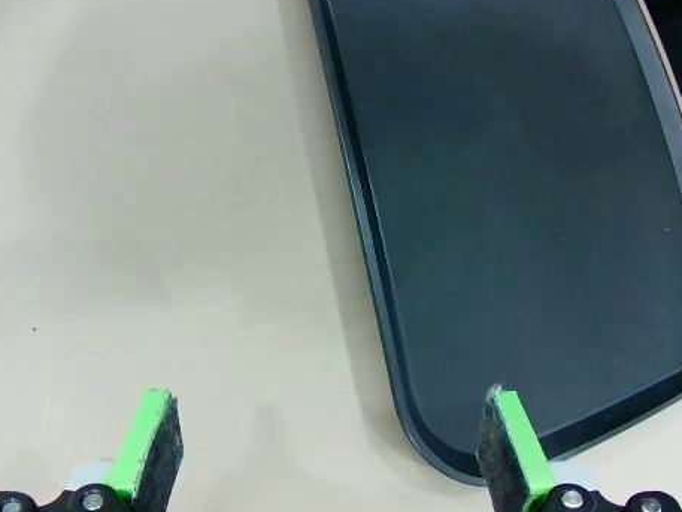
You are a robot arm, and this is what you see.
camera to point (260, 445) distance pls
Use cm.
Approx. 22.8 centimeters
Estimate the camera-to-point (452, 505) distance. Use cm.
Approx. 24.9 centimeters
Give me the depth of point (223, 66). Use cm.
Approx. 25.3 centimeters
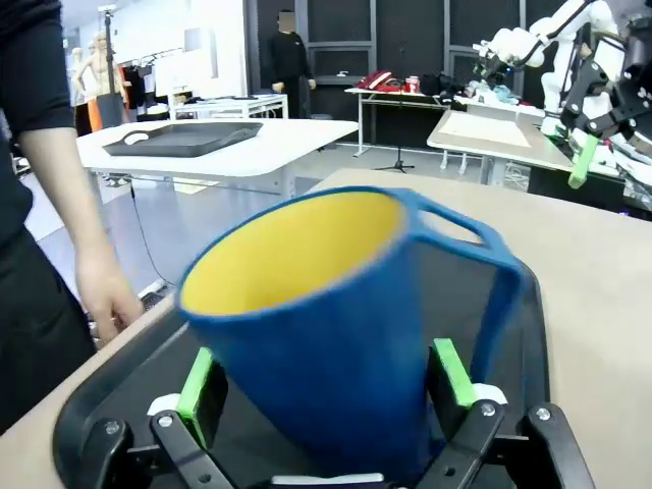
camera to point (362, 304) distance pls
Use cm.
Approx. 8.4 centimeters
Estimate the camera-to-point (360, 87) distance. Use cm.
Approx. 381.1 centimeters
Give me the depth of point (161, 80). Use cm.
Approx. 340.2 centimeters
